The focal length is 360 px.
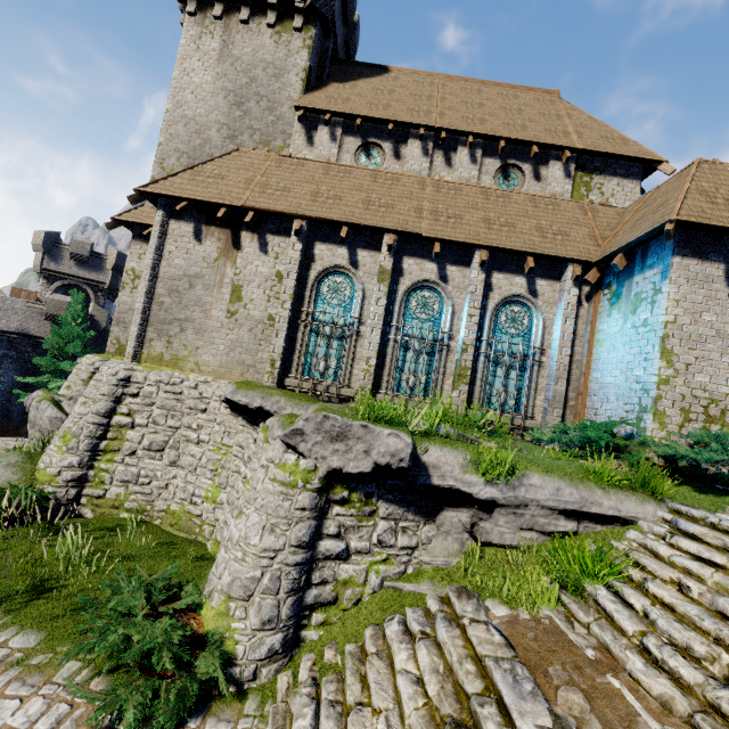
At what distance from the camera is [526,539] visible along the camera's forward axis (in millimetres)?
6910

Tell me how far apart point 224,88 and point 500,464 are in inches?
740

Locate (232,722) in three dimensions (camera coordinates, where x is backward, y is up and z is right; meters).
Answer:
(-4.98, -4.89, -1.80)

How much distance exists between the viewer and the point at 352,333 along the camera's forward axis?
12.1m

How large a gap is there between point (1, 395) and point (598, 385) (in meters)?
37.8

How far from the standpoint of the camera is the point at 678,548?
5.99m

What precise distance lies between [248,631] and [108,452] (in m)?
8.17

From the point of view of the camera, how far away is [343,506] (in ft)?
22.5

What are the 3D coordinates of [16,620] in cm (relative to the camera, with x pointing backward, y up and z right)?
(-607, -426, -580)

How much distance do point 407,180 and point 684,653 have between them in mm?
14180

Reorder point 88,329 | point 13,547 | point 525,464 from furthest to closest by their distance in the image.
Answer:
point 88,329 → point 13,547 → point 525,464

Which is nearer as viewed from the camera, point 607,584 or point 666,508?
point 607,584

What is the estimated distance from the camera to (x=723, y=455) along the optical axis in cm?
706

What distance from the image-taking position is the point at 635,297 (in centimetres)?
1015

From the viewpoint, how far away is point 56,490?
33.9ft

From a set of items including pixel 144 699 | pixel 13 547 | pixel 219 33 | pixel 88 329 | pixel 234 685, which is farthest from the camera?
pixel 88 329

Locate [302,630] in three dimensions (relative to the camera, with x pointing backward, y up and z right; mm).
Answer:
(-6203, -4526, -1056)

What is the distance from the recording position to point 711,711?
3820 mm

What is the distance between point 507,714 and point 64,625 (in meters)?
6.96

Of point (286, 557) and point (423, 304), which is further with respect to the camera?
point (423, 304)

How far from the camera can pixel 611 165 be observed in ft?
50.6

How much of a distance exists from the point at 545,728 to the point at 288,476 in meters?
4.52
